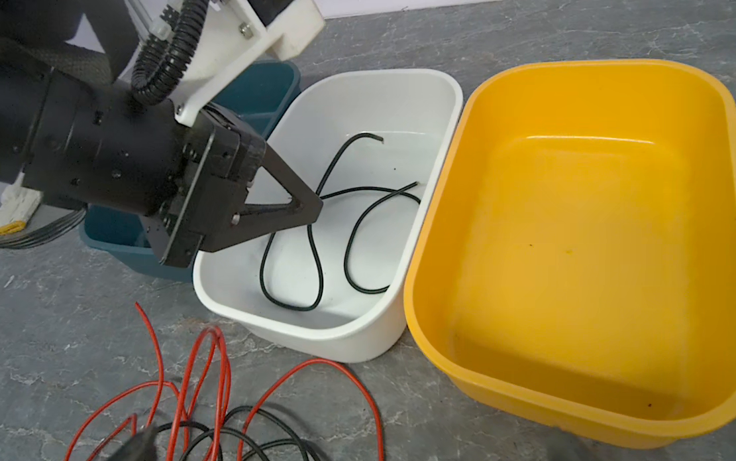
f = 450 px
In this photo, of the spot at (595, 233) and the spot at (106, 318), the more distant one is the spot at (106, 318).
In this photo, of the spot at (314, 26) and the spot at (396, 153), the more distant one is the spot at (396, 153).
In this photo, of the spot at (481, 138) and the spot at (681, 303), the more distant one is the spot at (481, 138).
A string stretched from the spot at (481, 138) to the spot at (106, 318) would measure 37.2 cm.
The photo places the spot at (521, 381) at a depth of 27.8 cm.
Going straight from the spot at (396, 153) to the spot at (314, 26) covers 21.3 cm.
